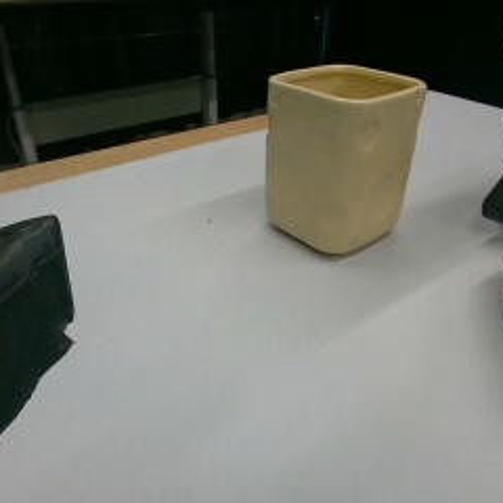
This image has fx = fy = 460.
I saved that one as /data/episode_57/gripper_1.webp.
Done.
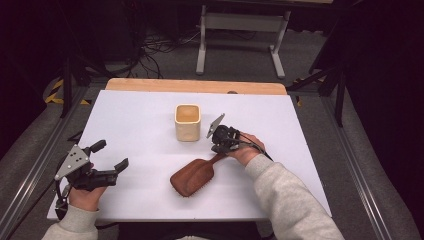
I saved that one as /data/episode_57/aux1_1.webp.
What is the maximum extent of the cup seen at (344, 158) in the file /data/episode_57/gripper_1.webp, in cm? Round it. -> 14 cm
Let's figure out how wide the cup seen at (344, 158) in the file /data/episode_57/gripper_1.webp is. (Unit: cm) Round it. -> 10 cm
